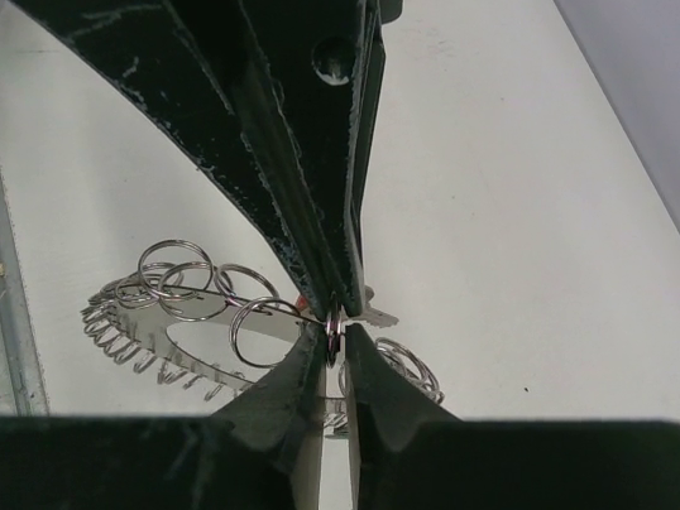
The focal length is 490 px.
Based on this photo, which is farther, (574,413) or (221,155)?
(574,413)

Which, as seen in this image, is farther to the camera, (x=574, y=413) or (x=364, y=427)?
(x=574, y=413)

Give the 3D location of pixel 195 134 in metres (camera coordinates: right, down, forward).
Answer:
(-0.028, -0.023, 0.095)

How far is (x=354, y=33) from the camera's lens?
0.081 metres

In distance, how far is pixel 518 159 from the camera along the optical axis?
56.9cm

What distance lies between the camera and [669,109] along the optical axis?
24.13 inches

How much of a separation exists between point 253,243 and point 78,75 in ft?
0.708

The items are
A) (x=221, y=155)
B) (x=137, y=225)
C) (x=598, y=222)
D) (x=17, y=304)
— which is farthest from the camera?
(x=598, y=222)

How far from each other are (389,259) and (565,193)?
25.0 cm

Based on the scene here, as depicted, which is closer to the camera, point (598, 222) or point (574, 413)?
point (574, 413)

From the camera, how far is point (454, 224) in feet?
1.660

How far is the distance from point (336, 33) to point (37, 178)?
39.7cm

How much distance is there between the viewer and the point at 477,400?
441mm

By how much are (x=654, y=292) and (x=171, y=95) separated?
61.6 centimetres

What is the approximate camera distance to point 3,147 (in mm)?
396

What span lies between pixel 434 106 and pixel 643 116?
0.302 m

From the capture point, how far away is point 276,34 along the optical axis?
0.260ft

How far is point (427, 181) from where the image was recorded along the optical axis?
0.516m

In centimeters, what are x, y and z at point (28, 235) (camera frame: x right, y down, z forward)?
(-24.0, -1.5, 37.7)

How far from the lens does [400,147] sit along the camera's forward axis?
521mm

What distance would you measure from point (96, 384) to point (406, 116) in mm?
395

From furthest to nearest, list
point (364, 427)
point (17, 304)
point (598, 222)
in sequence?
point (598, 222)
point (17, 304)
point (364, 427)

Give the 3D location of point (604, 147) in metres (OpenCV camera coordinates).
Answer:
(0.335, -0.136, 0.622)
